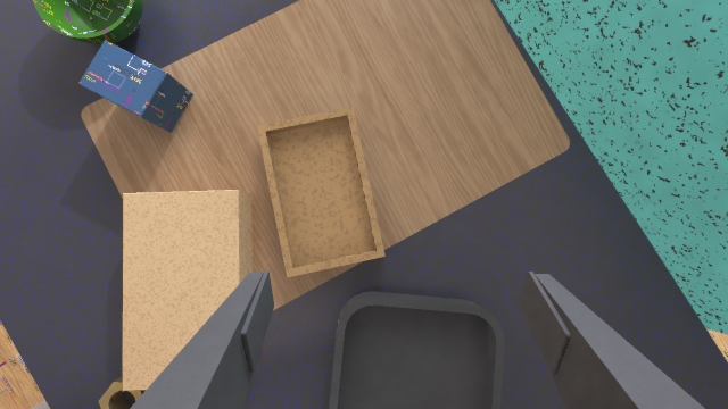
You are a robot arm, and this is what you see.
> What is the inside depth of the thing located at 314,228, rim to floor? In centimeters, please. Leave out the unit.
1.3
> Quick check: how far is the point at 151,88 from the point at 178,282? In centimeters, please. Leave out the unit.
17.3
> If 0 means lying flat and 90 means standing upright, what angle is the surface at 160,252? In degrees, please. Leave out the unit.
0
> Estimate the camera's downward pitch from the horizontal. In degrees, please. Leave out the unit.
86
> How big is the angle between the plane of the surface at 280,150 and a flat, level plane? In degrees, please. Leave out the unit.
0
